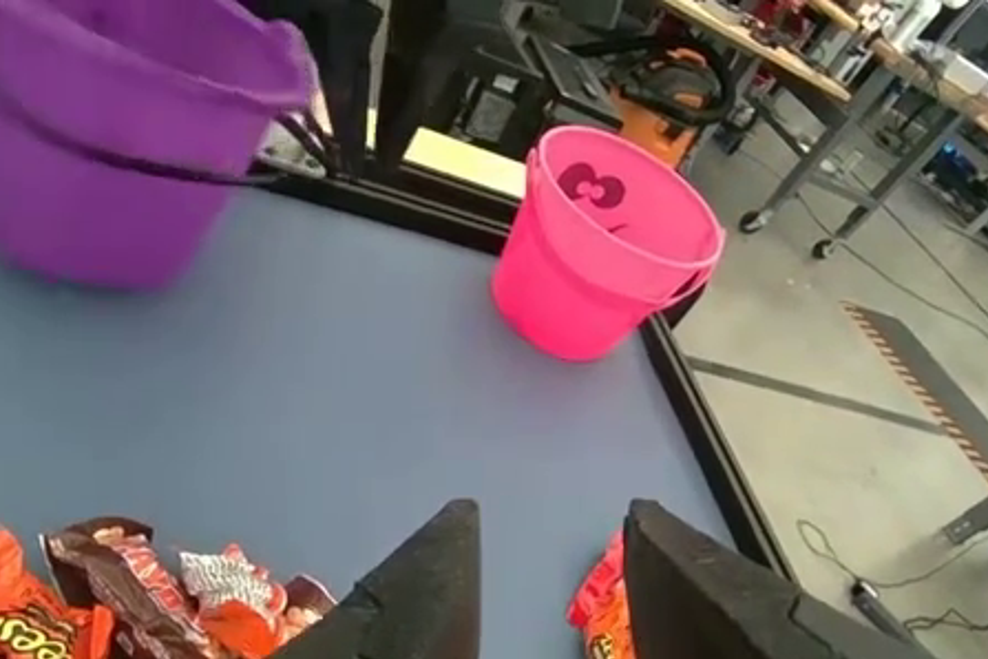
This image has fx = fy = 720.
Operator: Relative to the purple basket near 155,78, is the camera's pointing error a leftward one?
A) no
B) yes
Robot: A
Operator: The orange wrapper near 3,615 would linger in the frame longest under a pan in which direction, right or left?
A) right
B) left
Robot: B
